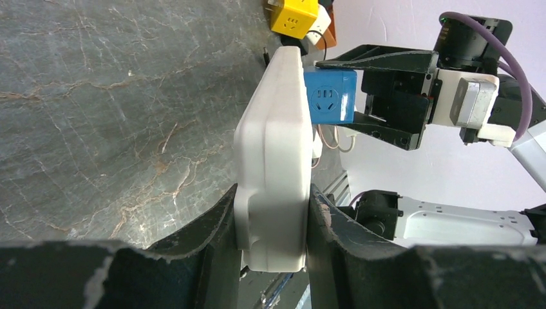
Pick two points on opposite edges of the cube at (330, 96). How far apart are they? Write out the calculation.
Actual span ≈ 5.8 cm
Edge pixels: (330, 70), (330, 123)
Apparent span = 123 - 70 = 53 px
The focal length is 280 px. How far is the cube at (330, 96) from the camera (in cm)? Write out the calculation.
Distance from the camera = focal length · actual span / apparent span = 280 · 5.8 / 53 = 30.6 cm
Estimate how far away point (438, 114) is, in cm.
30.7
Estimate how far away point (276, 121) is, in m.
0.11
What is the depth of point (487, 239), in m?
0.43
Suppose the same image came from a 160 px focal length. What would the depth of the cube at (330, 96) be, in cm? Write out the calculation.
Distance from the camera = focal length · actual span / apparent span = 160 · 5.8 / 53 = 17.5 cm
